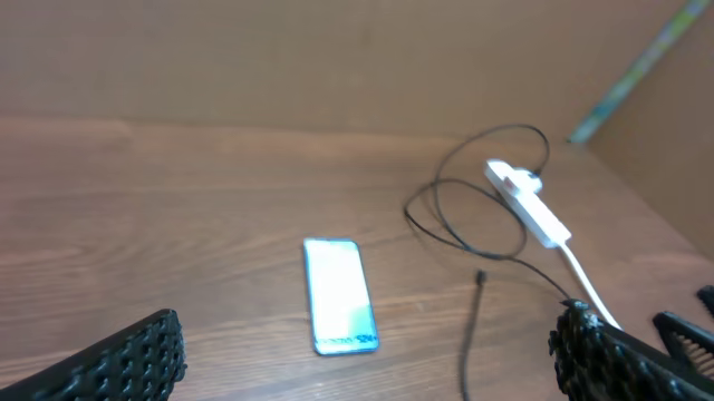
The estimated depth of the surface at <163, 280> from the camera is 40.9 centimetres.
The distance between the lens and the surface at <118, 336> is 7.2 centimetres.
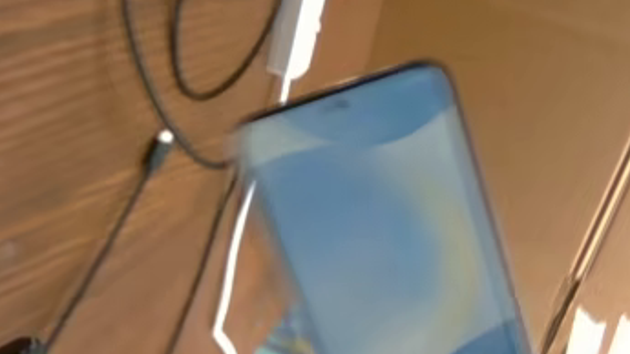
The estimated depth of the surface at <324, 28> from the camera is 67.8 centimetres.
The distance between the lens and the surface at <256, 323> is 85.2 centimetres.
